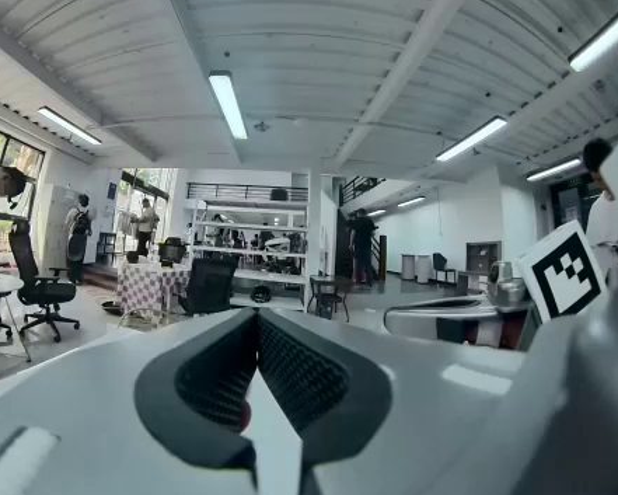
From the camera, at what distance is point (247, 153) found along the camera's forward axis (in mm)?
3627

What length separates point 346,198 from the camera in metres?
5.942

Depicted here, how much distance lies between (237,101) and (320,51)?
94.3 cm

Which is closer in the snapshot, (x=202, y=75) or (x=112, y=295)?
(x=202, y=75)

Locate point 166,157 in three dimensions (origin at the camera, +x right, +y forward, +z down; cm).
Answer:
(-288.9, 340.3, -179.6)

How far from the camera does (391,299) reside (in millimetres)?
4440

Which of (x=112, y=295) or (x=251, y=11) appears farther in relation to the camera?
(x=112, y=295)

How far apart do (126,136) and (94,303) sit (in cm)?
278.0

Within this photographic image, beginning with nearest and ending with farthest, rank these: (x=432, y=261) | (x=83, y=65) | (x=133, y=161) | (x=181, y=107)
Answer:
(x=83, y=65), (x=181, y=107), (x=133, y=161), (x=432, y=261)

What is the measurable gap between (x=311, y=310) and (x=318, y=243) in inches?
47.34

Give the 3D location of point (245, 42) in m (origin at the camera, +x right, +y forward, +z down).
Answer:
(-0.462, 1.279, -1.802)

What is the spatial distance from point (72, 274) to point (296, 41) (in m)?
4.948

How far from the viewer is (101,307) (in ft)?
6.704

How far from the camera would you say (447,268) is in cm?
497.9

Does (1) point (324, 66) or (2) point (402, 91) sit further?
(2) point (402, 91)

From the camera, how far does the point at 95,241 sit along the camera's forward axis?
325.0cm

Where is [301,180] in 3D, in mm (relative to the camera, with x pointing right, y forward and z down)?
(-153, 5695, -1856)

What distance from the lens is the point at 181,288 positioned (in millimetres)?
2154

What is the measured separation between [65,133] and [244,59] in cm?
393.0

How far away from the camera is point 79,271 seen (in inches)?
98.63

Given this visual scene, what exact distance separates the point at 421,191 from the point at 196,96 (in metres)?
5.403

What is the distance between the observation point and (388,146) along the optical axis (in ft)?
11.175

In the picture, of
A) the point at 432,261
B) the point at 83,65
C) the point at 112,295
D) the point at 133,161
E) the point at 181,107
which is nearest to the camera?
the point at 83,65
